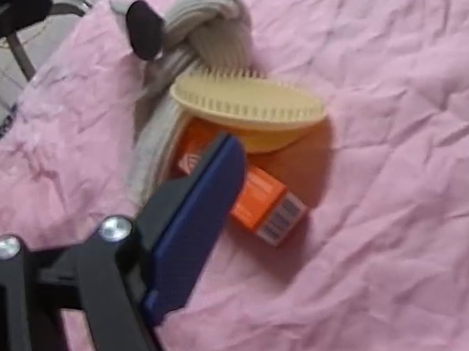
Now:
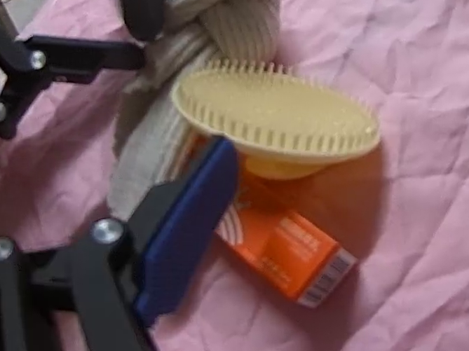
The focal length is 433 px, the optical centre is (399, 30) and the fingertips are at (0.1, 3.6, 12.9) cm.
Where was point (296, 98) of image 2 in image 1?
[264, 92]
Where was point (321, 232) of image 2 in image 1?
[275, 180]
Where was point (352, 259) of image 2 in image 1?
[304, 206]
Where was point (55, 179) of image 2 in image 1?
[79, 171]
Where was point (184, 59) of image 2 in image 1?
[178, 69]
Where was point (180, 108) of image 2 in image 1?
[177, 98]
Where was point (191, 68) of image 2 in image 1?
[183, 75]
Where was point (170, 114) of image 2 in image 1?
[169, 106]
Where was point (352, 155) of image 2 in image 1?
[302, 128]
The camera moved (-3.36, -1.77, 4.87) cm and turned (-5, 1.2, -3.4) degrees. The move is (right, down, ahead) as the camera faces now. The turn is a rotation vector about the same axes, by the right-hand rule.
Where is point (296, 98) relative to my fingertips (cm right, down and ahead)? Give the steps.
Same point in image 1: (264, 92)
Lens distortion: small
Without the rotation = (264, 92) rotated by (5, -1.2, 3.4) degrees = (253, 46)
Shift in y = 46 - 98 = -52 px
Pixels from centre = 46 - 30 = 16 px
Depth = (focal length · move down - pixels from centre · move ahead) / shift = (433 · (-1.77) - 16 · 4.87) / (-52) = (-766.41 - 77.92) / (-52) = -844.33 / (-52) = 16.2 cm
Right of the camera ≈ -4.0 cm
Down from the camera ≈ 2.6 cm
From the fingertips = (right, down, depth) - fingertips = (-4.0, 2.6, 16.2) - (0.1, 3.6, 12.9) = (-4.1, -1.0, 3.3) cm
Would closing now pinch that exact spot? no
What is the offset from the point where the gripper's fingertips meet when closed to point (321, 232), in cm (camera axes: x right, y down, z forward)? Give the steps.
Same point in image 1: (275, 180)
Lens distortion: significant, but it mostly cancels in the depth
Without the rotation = (275, 180) rotated by (5, -1.2, 3.4) degrees = (261, 132)
Shift in y = 132 - 232 = -100 px
Pixels from centre = 132 - 30 = 102 px
Depth = (focal length · move down - pixels from centre · move ahead) / shift = (433 · (-1.77) - 102 · 4.87) / (-100) = (-766.41 - 496.74) / (-100) = -1263.15 / (-100) = 12.6 cm
Right of the camera ≈ -2.5 cm
Down from the camera ≈ 6.5 cm
From the fingertips = (right, down, depth) - fingertips = (-2.5, 6.5, 12.6) - (0.1, 3.6, 12.9) = (-2.6, 2.9, -0.3) cm
Would closing now pinch that exact spot? no
